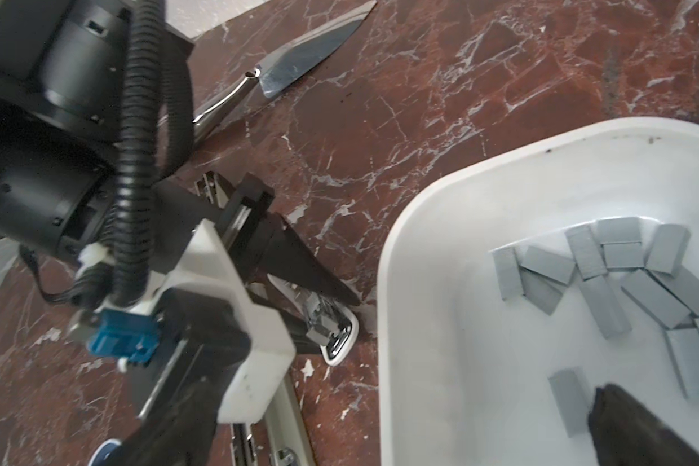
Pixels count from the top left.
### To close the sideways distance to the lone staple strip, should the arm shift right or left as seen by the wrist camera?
right

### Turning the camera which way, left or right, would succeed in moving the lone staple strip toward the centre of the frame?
right

